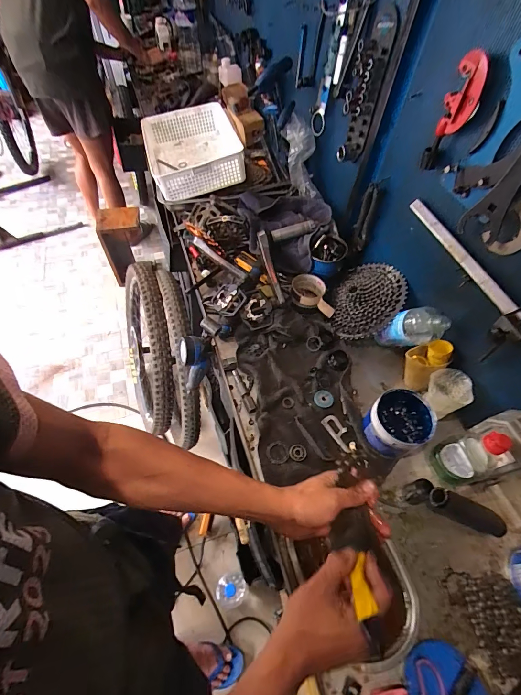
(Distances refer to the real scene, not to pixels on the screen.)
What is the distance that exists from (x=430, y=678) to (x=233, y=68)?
5.620ft

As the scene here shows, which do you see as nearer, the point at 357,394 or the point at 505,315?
the point at 505,315

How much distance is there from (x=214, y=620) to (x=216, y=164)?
1397 millimetres

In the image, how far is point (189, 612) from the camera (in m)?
1.104

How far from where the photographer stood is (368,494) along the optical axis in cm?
41.7

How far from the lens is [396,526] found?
1.780ft

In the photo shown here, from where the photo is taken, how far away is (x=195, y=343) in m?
0.670

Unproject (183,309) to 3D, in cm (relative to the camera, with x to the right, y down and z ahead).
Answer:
(-24.0, -12.1, 102.2)

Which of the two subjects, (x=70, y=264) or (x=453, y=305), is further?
(x=70, y=264)

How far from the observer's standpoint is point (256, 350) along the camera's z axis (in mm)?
709

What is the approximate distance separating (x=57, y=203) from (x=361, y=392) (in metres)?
2.644

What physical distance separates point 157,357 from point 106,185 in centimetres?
162.2

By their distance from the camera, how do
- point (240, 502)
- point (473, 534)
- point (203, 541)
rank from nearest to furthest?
point (240, 502), point (473, 534), point (203, 541)

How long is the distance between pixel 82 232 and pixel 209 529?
6.469 feet

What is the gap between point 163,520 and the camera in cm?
92.4

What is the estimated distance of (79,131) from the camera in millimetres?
1575

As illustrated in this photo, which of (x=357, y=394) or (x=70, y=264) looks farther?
(x=70, y=264)

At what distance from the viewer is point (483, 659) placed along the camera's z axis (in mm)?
443

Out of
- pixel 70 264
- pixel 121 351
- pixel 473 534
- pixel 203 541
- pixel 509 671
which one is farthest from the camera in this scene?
pixel 70 264

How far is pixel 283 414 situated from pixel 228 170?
0.640m

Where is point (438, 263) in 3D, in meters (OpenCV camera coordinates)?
(0.329, -0.156, 0.605)

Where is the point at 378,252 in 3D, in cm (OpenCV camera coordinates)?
(27.2, -22.0, 75.3)

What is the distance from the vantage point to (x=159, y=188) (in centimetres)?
84.9
